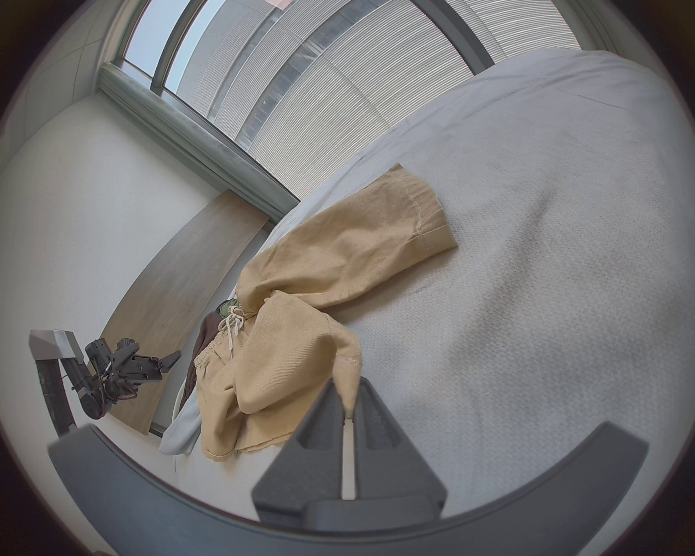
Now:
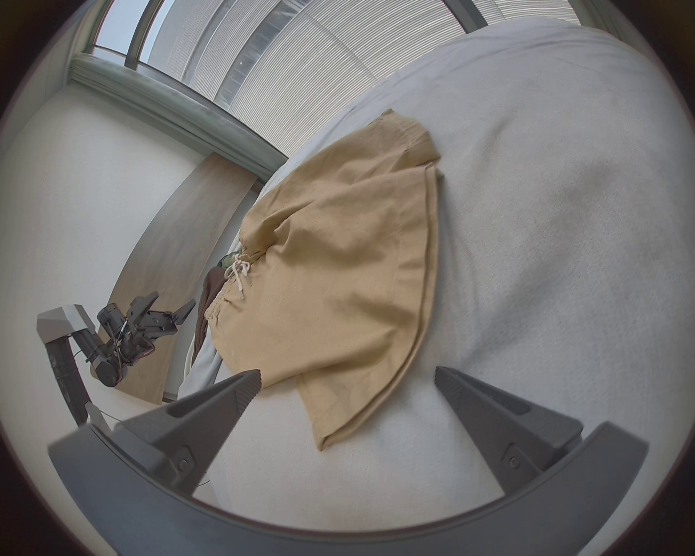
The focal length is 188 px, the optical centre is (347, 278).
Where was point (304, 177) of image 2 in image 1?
[300, 241]
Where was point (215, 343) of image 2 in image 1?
[199, 397]
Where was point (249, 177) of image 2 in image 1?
[261, 217]
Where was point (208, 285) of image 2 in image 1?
[204, 330]
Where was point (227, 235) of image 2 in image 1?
[232, 276]
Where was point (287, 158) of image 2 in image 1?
[298, 201]
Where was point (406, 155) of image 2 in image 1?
[413, 243]
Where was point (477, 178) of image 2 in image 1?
[509, 297]
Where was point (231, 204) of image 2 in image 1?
[240, 243]
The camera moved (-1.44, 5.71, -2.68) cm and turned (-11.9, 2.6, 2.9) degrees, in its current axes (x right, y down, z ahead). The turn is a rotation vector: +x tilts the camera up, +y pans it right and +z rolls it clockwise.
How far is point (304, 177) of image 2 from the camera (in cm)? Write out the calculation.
In image 1: (300, 241)
Lens distortion: too large to triangulate
Depth ≈ 27.4 cm
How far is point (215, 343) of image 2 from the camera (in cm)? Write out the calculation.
In image 1: (199, 397)
Lens distortion: too large to triangulate
Depth ≈ 30.5 cm
